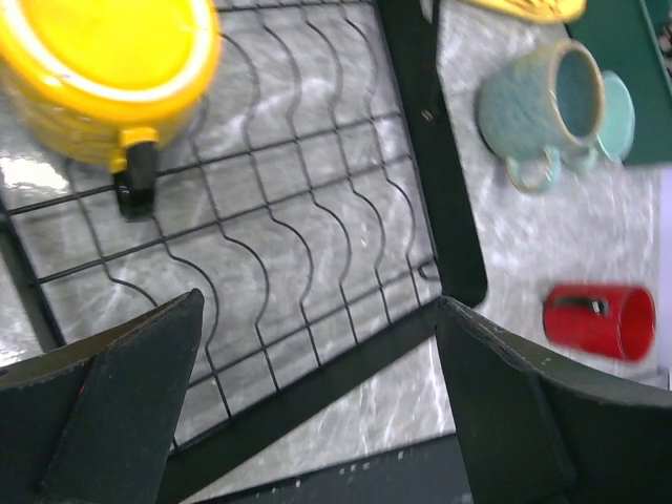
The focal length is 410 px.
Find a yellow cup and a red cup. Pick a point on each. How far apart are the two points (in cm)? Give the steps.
Yellow cup: pixel (106, 78), depth ≈ 14.9 cm
Red cup: pixel (605, 319), depth ≈ 42.5 cm
Gap in the image plane ≈ 39.0 cm
Depth gap = 42.5 - 14.9 = 27.6 cm
Distance = √(gap in the image plane² + depth gap²) = √(39.0² + 27.6²) = 47.8 cm
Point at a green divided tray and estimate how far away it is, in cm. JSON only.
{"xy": [620, 30], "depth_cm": 47.6}
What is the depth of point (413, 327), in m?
0.33
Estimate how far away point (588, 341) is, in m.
0.45
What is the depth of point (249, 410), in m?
0.29
